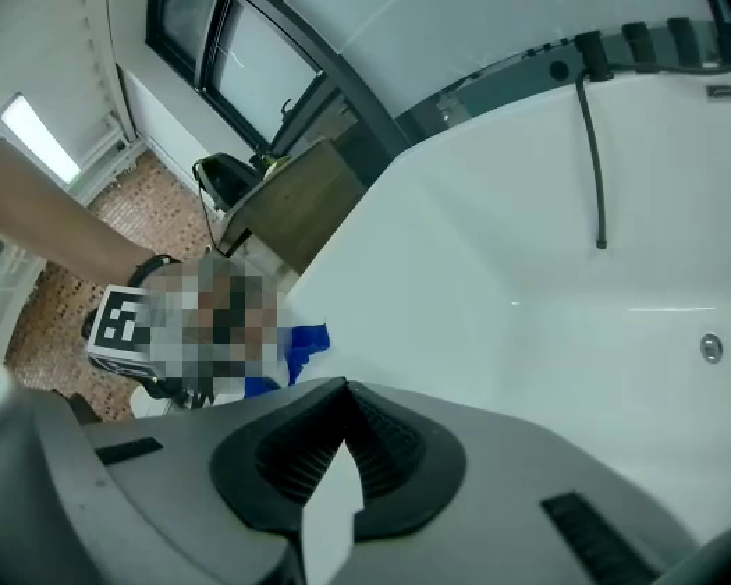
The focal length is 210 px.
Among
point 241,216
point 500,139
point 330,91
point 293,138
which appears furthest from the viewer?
point 293,138

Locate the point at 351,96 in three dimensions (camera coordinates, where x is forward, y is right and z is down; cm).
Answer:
(70.6, -4.9, -85.3)

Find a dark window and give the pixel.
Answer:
[237,56]

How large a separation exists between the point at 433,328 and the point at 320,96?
1105 millimetres

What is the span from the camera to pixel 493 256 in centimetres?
43.5

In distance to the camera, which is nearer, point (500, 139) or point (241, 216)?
point (500, 139)

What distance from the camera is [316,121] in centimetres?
96.0

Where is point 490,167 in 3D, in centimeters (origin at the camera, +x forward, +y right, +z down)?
(32.7, 23.8, -22.9)

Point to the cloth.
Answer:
(308, 341)

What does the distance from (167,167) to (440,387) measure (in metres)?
3.230

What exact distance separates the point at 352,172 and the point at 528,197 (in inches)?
24.67

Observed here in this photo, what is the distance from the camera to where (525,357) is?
0.391m

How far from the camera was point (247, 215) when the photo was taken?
19.87 inches

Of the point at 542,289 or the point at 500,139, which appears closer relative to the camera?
the point at 500,139

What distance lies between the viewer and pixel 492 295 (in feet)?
1.479

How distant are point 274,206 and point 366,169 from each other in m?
0.816

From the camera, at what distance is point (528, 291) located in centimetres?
42.9

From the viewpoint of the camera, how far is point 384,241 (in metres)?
0.368

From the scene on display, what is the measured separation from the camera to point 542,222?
0.331m
